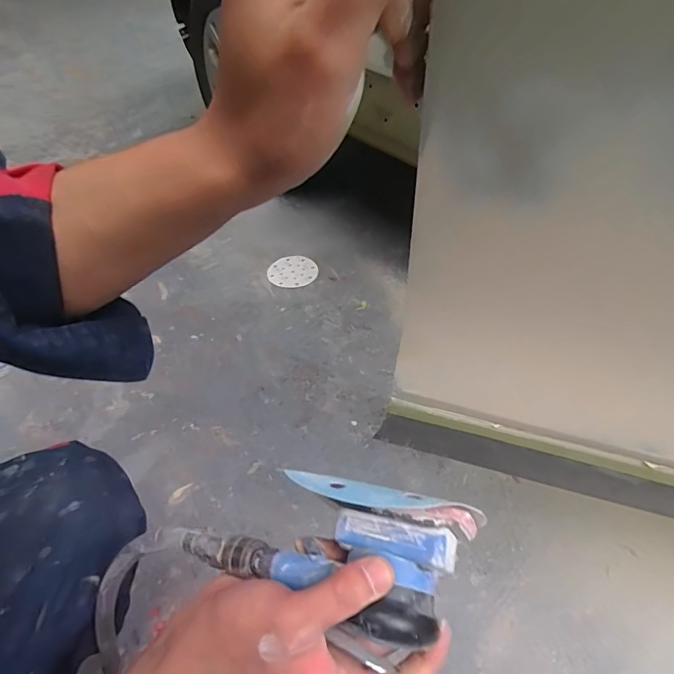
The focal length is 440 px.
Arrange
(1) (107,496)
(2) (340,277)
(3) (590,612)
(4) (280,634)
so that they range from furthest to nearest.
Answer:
(2) (340,277) > (3) (590,612) > (1) (107,496) > (4) (280,634)

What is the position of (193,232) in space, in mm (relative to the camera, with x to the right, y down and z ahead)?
(-76, -55, 231)

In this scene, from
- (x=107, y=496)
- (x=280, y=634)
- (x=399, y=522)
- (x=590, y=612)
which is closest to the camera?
(x=280, y=634)

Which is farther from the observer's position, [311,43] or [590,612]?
[590,612]

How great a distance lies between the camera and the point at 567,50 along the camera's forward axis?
0.525 ft

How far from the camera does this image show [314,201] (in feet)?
4.73

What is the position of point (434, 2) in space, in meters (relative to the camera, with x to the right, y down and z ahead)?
(0.034, -0.117, 0.153)

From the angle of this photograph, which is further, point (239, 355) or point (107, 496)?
point (239, 355)

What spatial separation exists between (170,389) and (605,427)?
879 millimetres

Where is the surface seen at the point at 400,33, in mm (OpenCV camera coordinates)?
(24, -112, 162)

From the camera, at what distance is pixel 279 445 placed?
0.88 m

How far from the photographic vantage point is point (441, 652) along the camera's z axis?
0.27m

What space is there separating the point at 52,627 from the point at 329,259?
104.3 centimetres

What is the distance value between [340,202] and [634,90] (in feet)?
4.22

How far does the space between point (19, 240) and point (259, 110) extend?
14.1cm

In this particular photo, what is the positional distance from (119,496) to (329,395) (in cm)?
55.3

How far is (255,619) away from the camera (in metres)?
0.24

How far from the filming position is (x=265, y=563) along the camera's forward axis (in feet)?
0.95

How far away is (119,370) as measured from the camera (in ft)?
0.97

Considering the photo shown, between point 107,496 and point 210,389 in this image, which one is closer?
point 107,496

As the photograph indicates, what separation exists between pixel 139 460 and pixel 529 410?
31.70 inches

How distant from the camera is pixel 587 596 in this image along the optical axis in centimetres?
68.9

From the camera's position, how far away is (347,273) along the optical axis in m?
1.24
